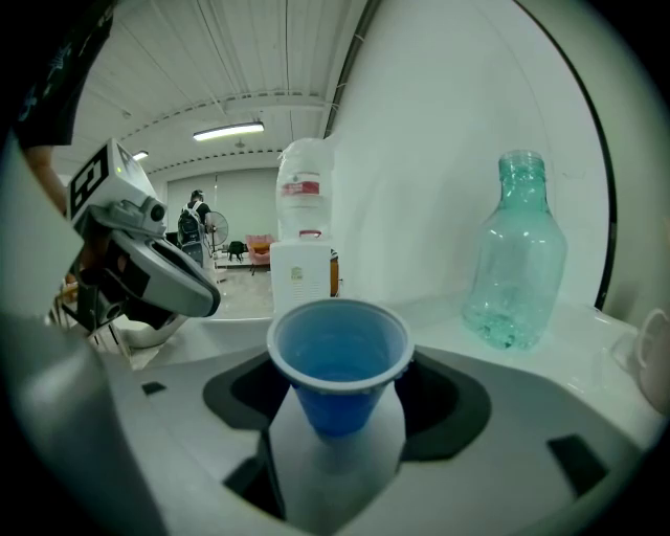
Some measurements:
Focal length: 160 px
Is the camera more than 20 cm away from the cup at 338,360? No
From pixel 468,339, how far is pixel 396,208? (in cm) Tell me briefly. 59.0 cm or so.
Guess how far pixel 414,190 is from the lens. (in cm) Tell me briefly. It's 50.7 cm away.
